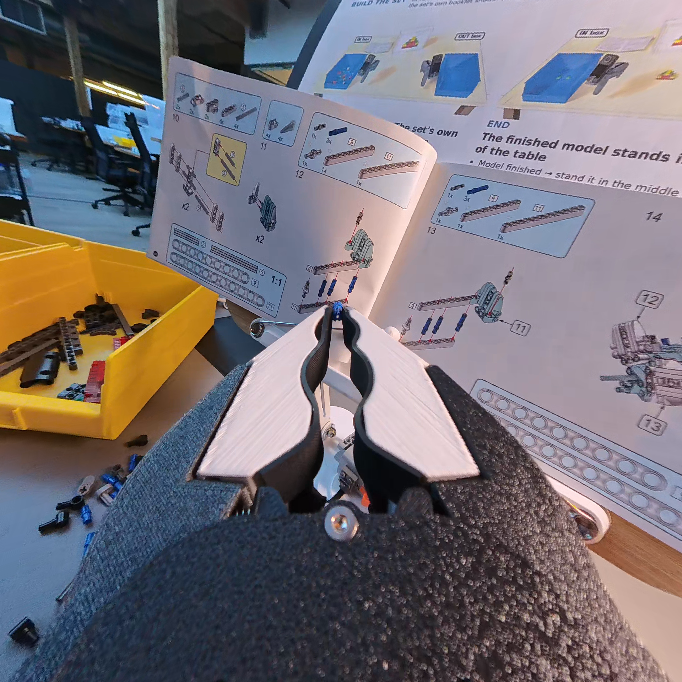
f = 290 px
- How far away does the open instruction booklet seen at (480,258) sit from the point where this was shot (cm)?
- Approx. 14.8 centimetres.
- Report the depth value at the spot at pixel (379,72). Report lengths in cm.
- Approx. 18.6 centimetres.
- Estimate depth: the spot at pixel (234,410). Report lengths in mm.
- Approx. 79 millimetres.
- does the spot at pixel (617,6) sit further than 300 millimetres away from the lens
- No.
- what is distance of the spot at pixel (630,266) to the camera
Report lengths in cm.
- Approx. 12.2 centimetres.
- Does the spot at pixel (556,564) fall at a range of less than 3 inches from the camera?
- Yes.
